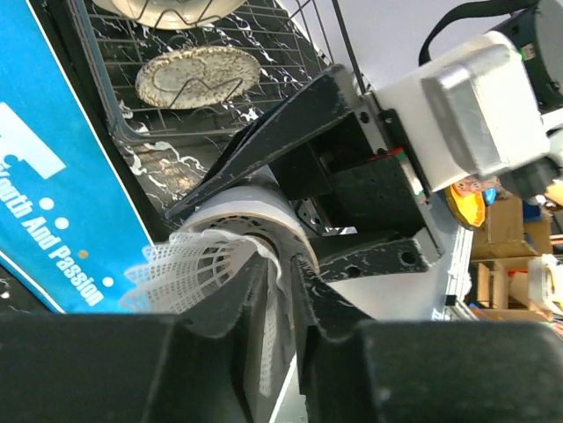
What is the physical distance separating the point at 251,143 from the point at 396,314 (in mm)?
632

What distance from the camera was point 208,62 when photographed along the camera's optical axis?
1.325ft

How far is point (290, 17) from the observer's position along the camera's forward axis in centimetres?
65.2

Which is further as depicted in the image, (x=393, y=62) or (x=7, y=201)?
(x=393, y=62)

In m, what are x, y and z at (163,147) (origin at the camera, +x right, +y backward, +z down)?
(-0.158, -0.452, -0.089)

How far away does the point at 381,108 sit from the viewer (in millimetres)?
170

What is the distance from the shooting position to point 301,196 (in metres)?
0.23

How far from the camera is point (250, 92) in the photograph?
564mm

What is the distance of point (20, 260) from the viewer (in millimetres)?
325

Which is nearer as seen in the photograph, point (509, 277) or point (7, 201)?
point (7, 201)

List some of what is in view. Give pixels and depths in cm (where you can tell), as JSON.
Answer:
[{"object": "black wire basket", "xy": [132, 132]}, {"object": "white shuttlecock", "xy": [185, 269], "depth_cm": 14.8}]

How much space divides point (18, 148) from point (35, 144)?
1.5 centimetres

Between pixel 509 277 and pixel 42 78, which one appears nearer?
pixel 42 78

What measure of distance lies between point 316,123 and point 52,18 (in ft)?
1.30

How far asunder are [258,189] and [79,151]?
29.0cm

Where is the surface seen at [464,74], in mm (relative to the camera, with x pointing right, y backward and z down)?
(60, -111, -46)

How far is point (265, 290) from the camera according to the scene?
128 mm

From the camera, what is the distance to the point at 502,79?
11.0 centimetres
